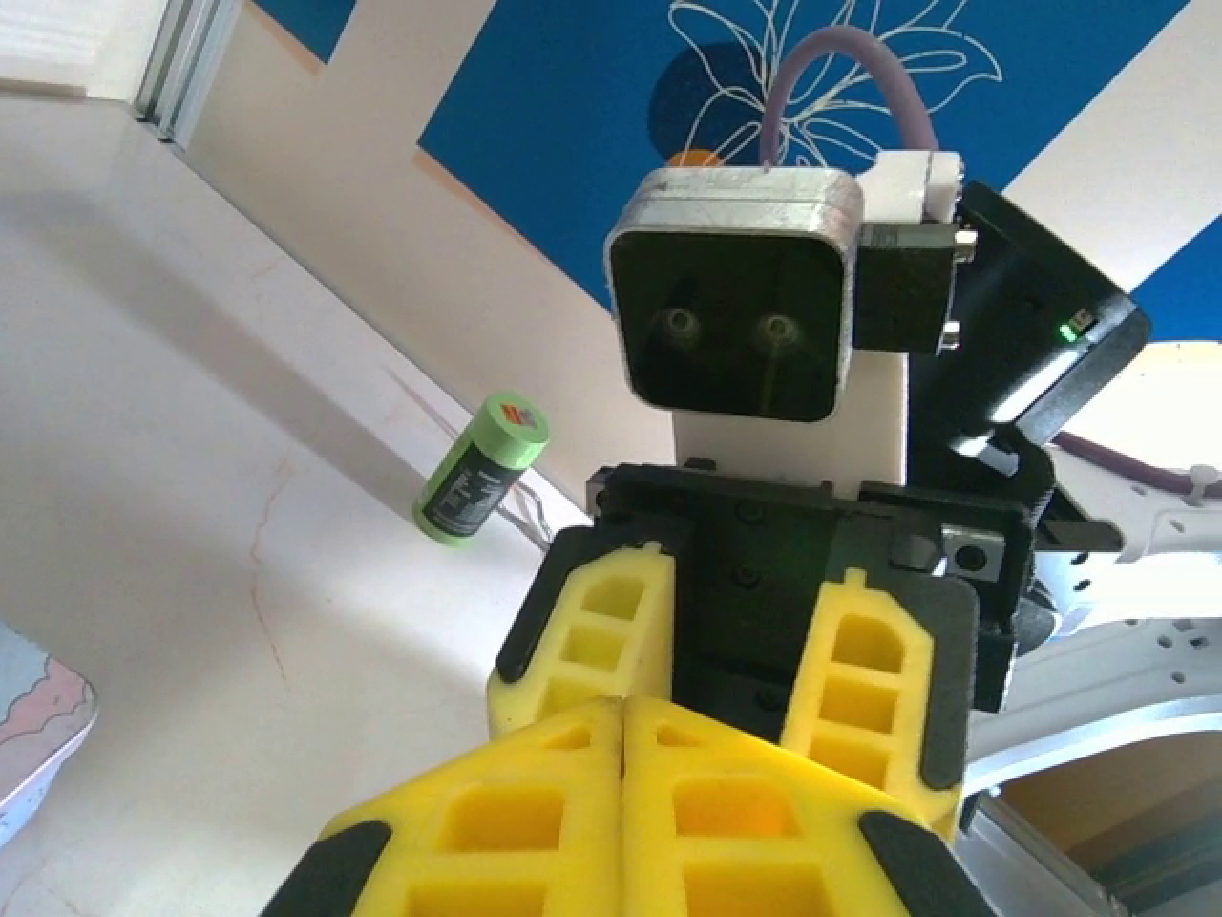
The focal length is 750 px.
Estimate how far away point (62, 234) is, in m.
0.508
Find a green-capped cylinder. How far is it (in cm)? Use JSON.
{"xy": [503, 440], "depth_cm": 47.6}
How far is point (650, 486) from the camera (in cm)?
16.5
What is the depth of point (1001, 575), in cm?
15.9
